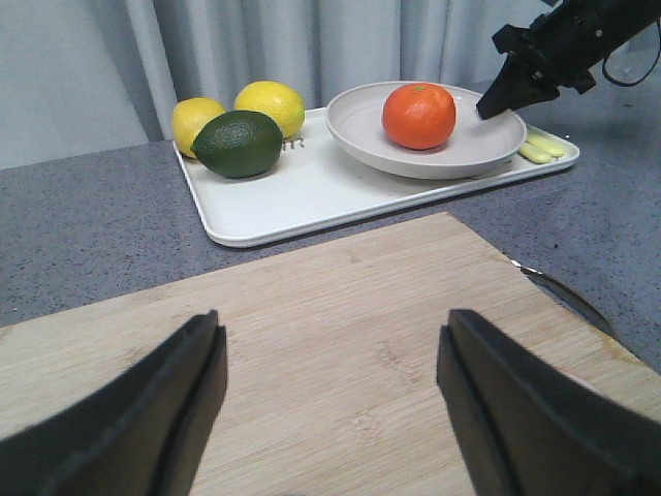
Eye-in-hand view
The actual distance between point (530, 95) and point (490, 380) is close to 48.6 cm.
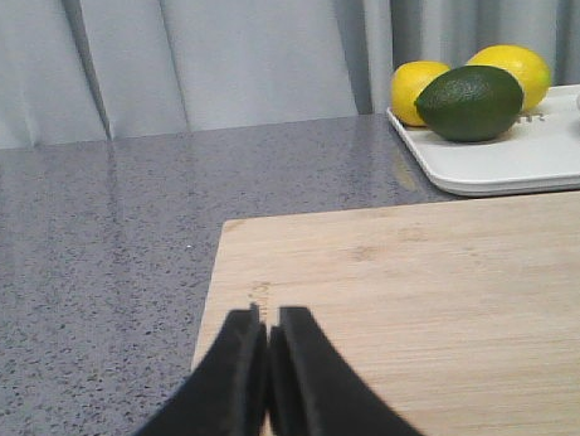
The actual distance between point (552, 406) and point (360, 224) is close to 16.8 cm.
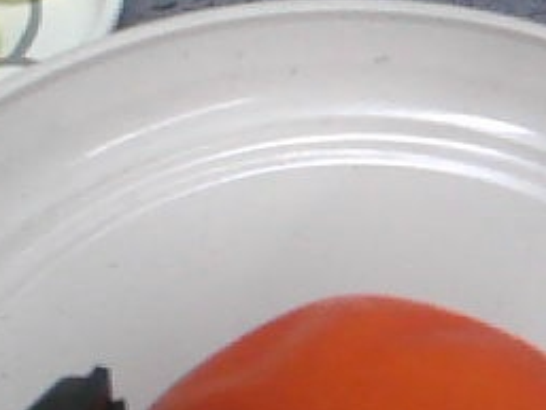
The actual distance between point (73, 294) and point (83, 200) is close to 1.7 cm.
